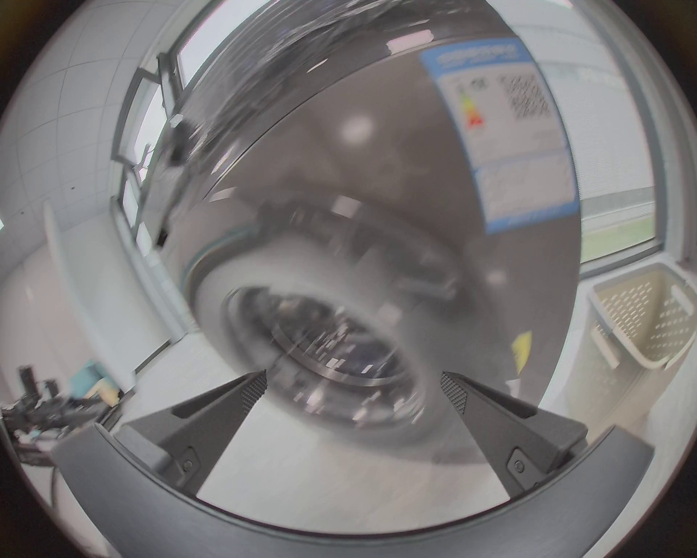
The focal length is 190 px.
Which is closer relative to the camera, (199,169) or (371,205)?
(371,205)

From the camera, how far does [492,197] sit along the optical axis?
86 millimetres

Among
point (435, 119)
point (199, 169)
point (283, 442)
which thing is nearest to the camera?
point (435, 119)

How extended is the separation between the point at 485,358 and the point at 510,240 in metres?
0.112

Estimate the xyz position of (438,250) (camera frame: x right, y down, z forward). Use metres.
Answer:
(0.058, -0.018, 0.115)

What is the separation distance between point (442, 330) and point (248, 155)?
0.213 m

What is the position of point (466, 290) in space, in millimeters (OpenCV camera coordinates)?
(84, 9, 122)

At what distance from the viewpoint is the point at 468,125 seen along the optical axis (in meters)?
0.072

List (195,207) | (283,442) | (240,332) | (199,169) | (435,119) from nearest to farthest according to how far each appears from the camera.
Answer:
(435,119) < (199,169) < (195,207) < (240,332) < (283,442)

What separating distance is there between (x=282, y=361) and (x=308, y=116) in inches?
15.72

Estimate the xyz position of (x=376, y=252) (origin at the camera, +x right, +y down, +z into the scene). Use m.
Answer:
(0.020, -0.019, 0.135)

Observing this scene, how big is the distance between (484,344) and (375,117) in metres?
0.186

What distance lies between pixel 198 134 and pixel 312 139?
129 millimetres

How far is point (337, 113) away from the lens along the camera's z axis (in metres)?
0.090

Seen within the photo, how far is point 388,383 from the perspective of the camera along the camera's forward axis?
325 millimetres

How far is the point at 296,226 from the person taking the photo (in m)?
0.147

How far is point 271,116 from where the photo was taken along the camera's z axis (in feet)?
0.328

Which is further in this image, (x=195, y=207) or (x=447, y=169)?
(x=195, y=207)

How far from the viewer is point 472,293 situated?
0.396 feet

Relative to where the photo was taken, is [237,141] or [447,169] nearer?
[447,169]

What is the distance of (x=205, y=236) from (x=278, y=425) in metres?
0.819

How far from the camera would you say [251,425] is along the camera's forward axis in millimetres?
677

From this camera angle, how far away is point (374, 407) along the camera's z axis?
308mm
